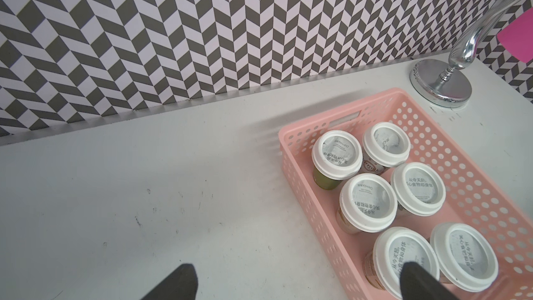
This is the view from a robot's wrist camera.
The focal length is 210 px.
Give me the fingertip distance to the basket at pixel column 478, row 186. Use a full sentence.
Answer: The basket at pixel column 478, row 186 is located 36.5 cm from the end effector's fingertips.
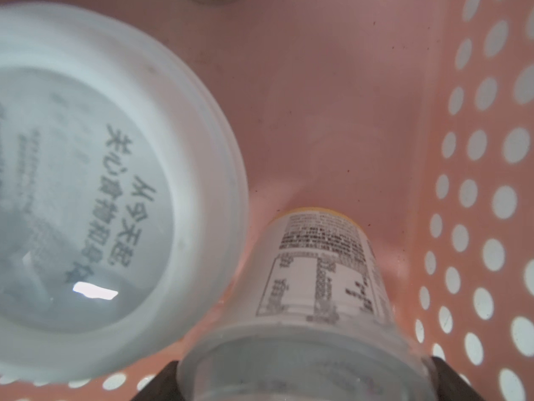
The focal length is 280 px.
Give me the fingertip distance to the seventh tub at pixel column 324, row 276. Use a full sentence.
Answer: The seventh tub at pixel column 324, row 276 is located 3.3 cm from the end effector's fingertips.
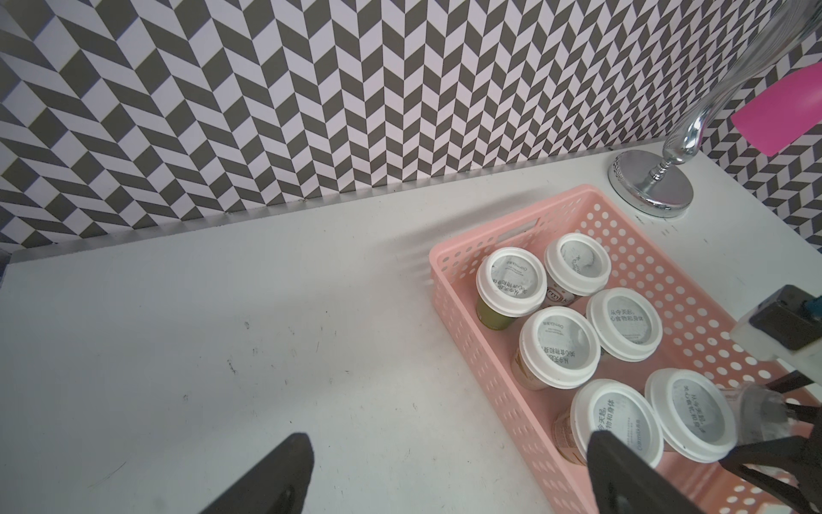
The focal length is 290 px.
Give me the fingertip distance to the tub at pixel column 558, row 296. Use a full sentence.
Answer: The tub at pixel column 558, row 296 is located 27.4 cm from the end effector's fingertips.
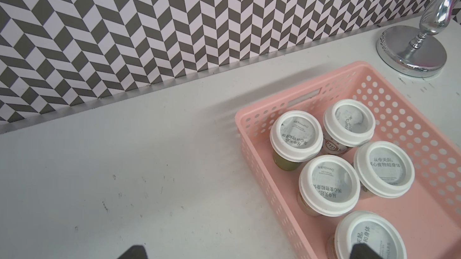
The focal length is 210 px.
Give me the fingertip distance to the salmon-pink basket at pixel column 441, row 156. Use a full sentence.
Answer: The salmon-pink basket at pixel column 441, row 156 is located 35.9 cm from the end effector's fingertips.
